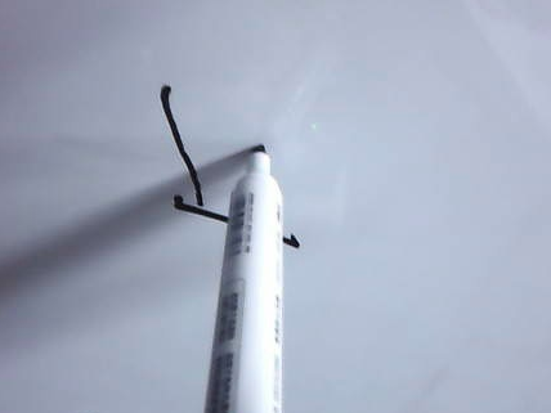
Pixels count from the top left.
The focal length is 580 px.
How far does the spot at pixel <348, 191> lie from the point of view of this shot? Tell me briefly.
=> Depth: 19.3 cm.
Can you see the marker pen?
=> Yes
From this vantage point, how far off is the spot at pixel <343, 220>? Tell me briefly.
=> 20.0 cm from the camera.
